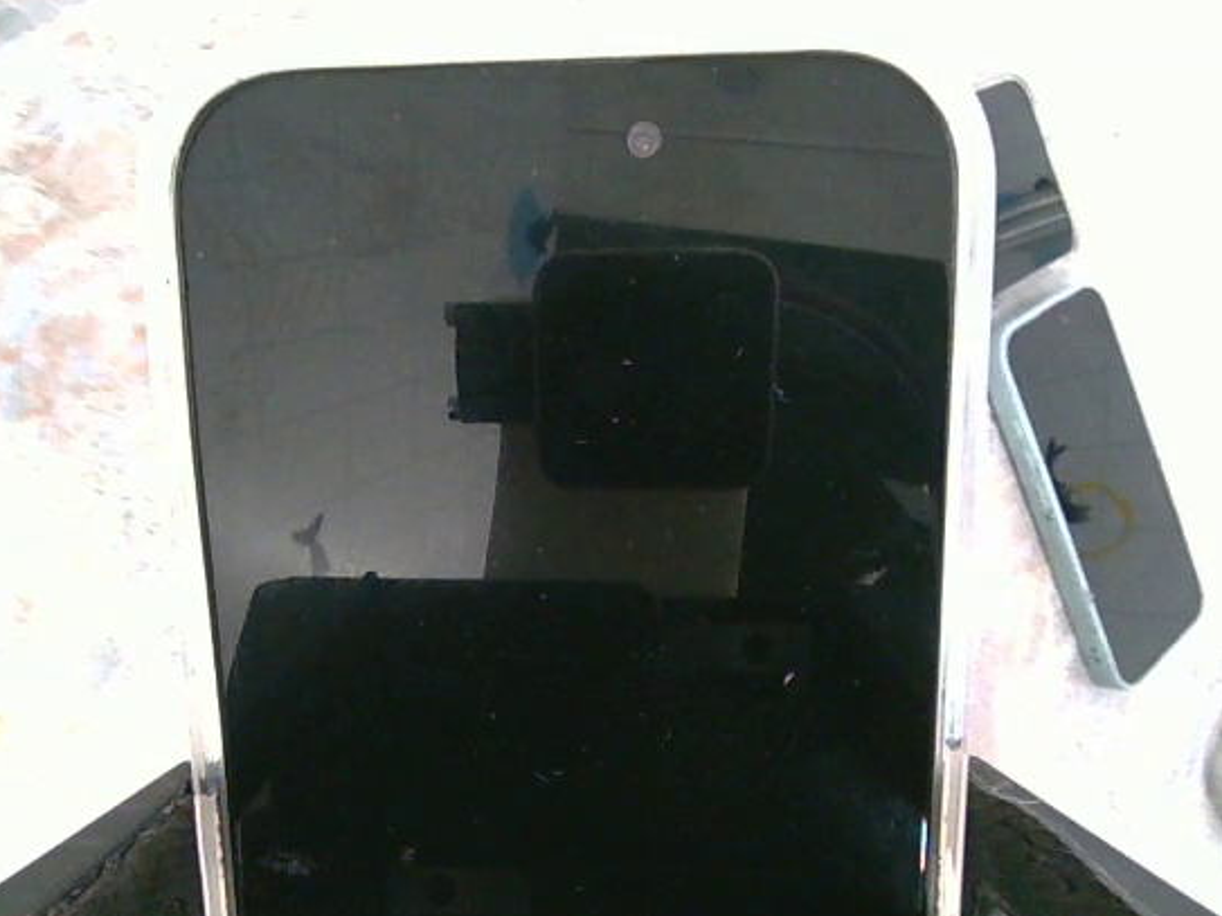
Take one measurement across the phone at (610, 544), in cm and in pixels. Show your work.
Actual size ≈ 6.8 cm
Opposite edges: (201, 544), (962, 544)
Size in the image = 962 - 201 = 761 px
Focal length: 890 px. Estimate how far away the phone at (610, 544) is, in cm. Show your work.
Distance = focal length × actual size / size in the image = 890 × 6.8 / 761 = 8.0 cm
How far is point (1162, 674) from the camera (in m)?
0.361
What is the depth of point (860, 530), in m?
0.078
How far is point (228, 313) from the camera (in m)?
0.078
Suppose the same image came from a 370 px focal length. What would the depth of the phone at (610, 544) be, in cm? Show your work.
Distance = focal length × actual size / size in the image = 370 × 6.8 / 761 = 3.3 cm
